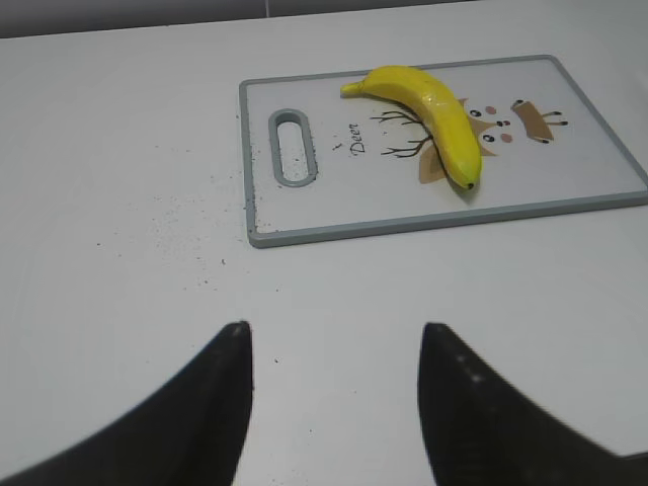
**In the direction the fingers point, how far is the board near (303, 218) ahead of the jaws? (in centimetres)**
~30.7 cm

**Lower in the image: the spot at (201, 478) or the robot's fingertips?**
the spot at (201, 478)

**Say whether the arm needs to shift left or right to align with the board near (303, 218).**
left

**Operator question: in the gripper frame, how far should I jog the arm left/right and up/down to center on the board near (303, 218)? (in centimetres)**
left by 2.4 cm, down by 7.0 cm

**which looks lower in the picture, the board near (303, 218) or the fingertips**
the fingertips

